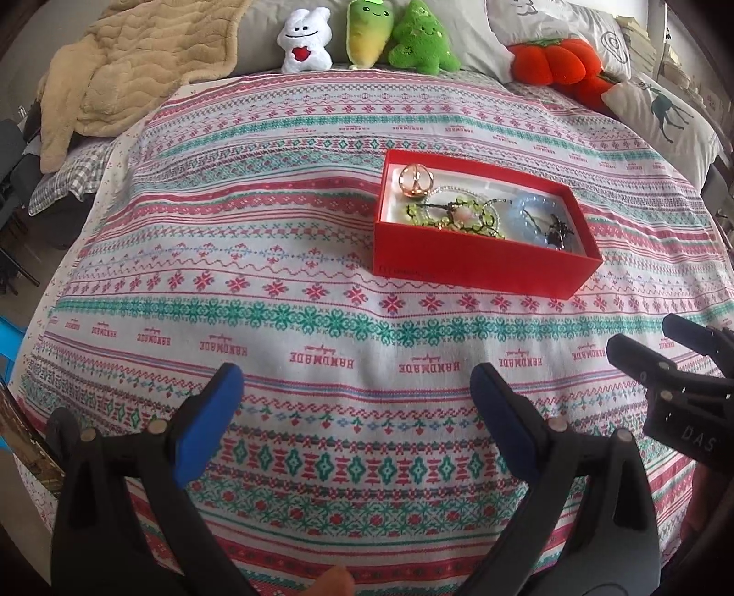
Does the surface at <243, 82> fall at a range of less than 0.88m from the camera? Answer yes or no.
Yes
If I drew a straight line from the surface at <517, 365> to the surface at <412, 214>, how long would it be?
0.132m
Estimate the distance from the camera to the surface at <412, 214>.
0.195m
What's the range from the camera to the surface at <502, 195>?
0.208m
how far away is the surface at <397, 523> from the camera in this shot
0.116m
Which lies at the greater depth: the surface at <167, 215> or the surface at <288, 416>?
The surface at <167, 215>
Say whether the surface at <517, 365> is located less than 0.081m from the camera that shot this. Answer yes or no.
No
